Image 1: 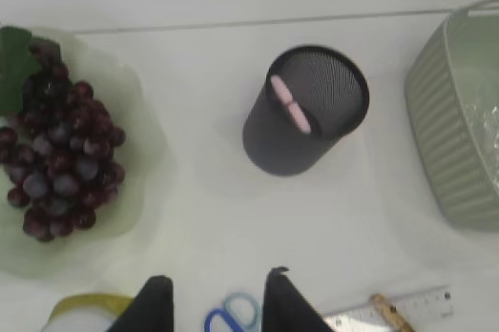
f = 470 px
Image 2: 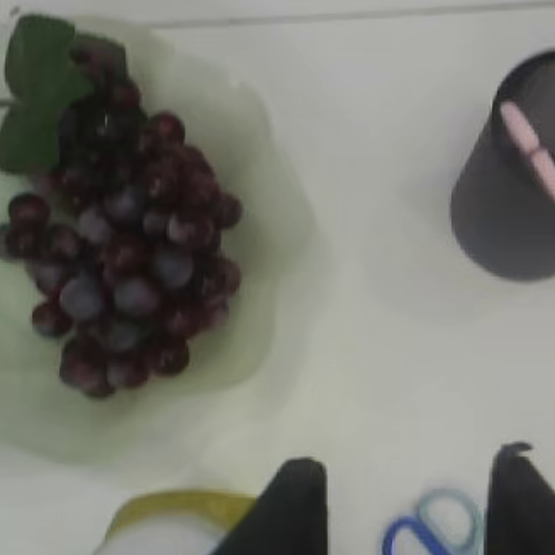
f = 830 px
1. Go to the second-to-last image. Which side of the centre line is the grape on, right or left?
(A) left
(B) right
A
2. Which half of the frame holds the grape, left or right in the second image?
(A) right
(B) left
B
